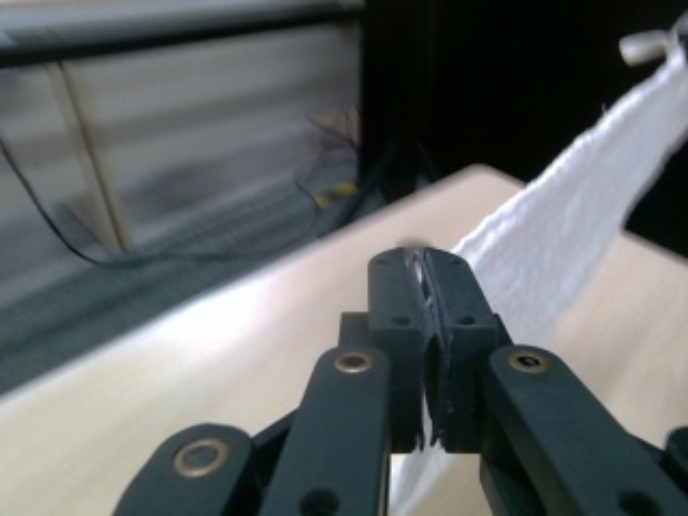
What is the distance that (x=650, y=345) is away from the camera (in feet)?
1.396

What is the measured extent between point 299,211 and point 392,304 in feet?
5.237

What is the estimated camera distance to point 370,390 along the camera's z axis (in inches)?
2.58

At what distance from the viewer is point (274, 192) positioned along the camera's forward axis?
1.749 meters

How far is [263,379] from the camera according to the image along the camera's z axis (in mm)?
393

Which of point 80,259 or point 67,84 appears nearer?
point 67,84

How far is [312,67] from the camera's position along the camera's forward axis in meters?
1.591

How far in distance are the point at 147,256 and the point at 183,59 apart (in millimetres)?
584

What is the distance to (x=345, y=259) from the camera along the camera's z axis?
0.514m

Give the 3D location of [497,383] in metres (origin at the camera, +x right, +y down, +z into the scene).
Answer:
(0.022, 0.018, 0.066)

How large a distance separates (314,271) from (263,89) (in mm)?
1175

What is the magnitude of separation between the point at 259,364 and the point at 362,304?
11.7 centimetres

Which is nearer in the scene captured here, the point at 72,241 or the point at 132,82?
the point at 132,82

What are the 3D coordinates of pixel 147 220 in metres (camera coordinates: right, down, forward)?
(-0.650, -0.125, 1.585)

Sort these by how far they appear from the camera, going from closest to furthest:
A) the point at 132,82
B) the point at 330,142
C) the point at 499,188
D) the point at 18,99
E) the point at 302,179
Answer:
the point at 499,188
the point at 18,99
the point at 132,82
the point at 302,179
the point at 330,142

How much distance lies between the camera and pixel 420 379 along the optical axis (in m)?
0.079

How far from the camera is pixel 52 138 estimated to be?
1180 millimetres
